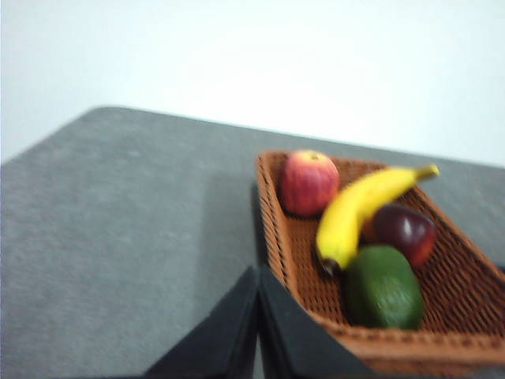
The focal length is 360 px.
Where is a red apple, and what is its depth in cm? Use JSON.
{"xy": [309, 181], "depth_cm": 39.7}
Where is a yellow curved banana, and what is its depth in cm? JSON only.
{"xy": [363, 210], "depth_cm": 39.0}
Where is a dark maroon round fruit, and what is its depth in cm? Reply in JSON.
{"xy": [405, 232], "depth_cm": 33.5}
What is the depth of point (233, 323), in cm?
8.5
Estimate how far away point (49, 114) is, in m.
0.718
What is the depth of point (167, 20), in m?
0.642
